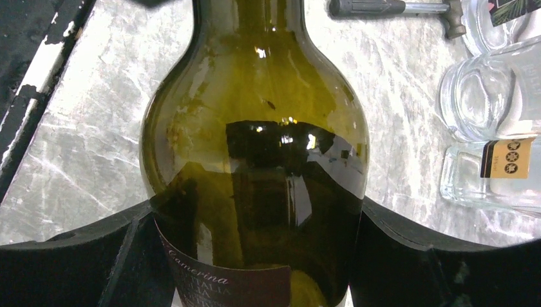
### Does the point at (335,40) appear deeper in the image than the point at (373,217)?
Yes.

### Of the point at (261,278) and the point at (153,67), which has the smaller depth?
The point at (261,278).

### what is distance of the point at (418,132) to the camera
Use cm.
28.6 centimetres.

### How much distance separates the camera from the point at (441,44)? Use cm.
30.5 centimetres.

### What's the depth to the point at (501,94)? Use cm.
32.0 centimetres.

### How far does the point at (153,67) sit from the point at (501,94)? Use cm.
37.4 centimetres.

